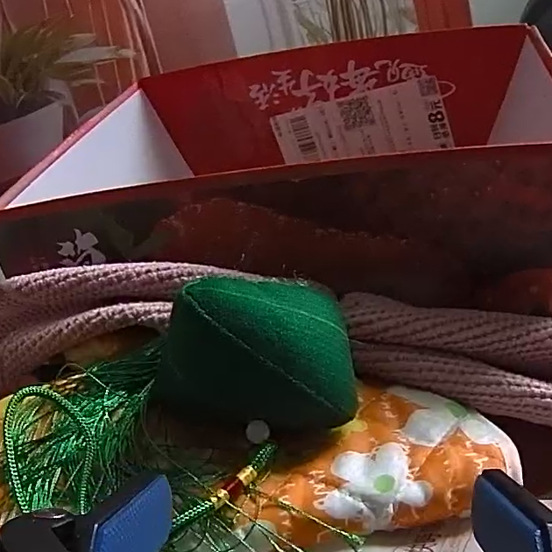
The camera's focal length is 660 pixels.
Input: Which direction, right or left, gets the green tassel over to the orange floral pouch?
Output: Right.
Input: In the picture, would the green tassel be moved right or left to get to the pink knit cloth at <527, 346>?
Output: Right.
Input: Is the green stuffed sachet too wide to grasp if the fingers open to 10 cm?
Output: No.
